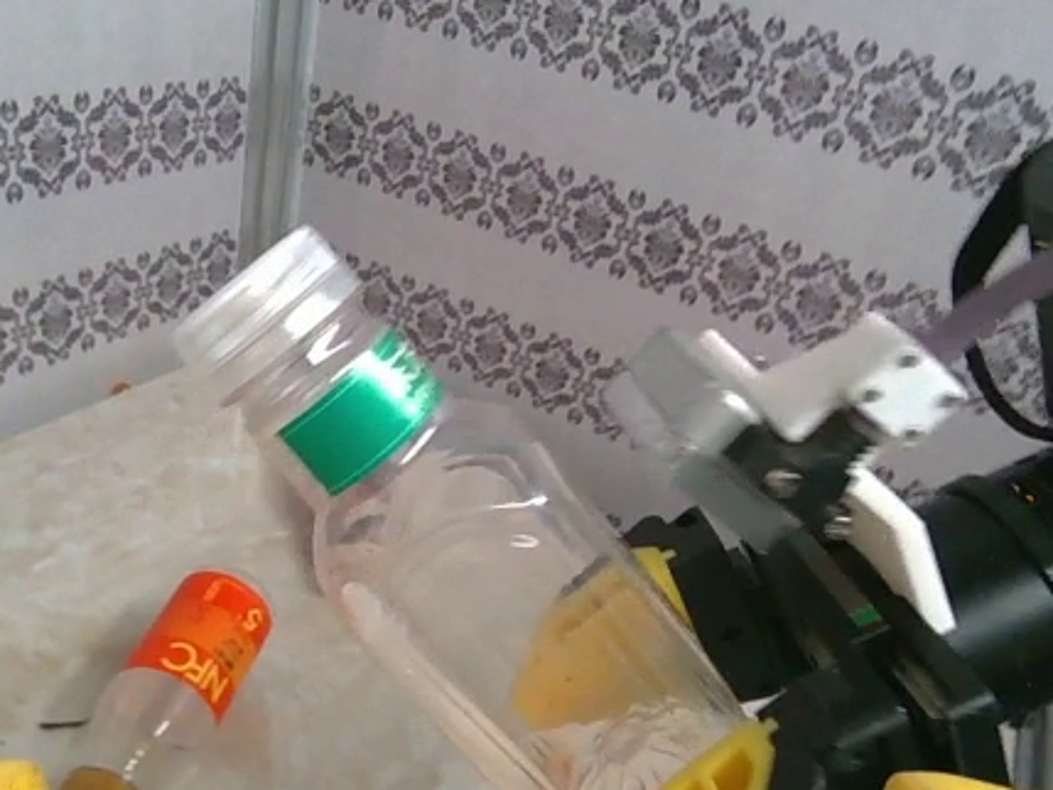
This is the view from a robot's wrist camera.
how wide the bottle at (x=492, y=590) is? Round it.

I'd say 2 inches.

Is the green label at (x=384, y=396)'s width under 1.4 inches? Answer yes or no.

Yes.

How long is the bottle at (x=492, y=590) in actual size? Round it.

6 inches, roughly.

